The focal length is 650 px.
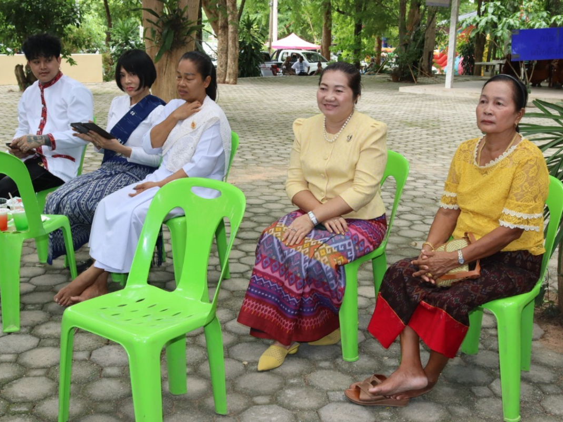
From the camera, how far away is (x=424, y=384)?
8.99 ft

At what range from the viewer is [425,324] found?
8.89ft

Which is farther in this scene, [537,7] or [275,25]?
[275,25]

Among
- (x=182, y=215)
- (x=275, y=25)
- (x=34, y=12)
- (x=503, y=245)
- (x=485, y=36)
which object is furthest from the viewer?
(x=275, y=25)

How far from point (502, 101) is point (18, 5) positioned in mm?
12301

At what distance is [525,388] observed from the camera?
2921mm

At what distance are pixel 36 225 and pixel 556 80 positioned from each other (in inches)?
651

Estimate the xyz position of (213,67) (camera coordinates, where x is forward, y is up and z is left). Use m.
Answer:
(3.87, 0.86, 0.40)

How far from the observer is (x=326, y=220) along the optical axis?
10.5 feet

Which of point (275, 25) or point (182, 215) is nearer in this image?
point (182, 215)

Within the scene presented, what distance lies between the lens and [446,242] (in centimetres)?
303

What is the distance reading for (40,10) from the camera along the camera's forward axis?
13057 millimetres

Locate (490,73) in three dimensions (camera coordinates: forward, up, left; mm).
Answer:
(22772, 4874, -7428)

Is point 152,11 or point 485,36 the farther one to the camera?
point 485,36

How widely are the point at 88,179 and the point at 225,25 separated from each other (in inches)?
607

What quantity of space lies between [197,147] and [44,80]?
1.48 metres

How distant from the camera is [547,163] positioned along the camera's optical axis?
10.7ft

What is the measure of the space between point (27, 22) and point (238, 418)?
494 inches

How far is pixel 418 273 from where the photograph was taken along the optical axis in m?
2.79

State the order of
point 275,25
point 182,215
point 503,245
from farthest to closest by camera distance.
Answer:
point 275,25, point 182,215, point 503,245

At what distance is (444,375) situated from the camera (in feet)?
9.98

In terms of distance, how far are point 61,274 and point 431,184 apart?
4173 millimetres

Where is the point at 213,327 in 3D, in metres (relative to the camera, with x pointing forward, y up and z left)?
(2.63, -0.47, 0.28)
